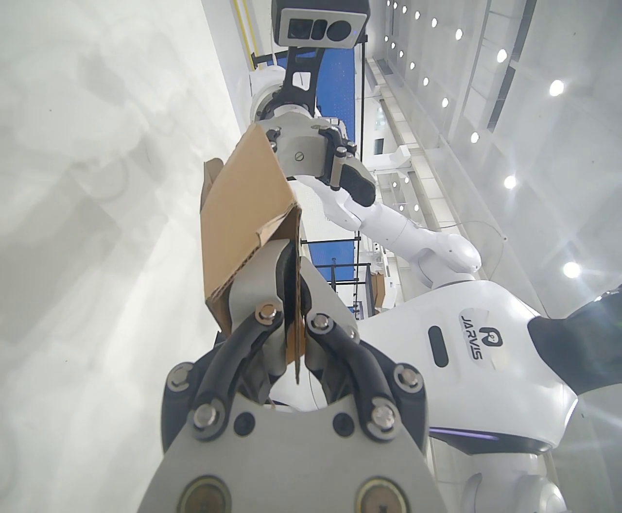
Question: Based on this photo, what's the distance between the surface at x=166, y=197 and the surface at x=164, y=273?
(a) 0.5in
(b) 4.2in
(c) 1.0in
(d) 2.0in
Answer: b

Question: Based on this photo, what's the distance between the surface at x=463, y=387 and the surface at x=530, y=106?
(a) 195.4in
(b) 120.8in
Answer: a

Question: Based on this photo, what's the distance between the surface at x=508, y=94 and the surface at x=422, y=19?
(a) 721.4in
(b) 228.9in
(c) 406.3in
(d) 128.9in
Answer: d

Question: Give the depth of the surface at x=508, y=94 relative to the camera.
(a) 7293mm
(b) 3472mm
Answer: b

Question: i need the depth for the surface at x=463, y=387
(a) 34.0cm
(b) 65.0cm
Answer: a

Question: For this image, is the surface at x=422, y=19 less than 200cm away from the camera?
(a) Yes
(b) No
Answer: b

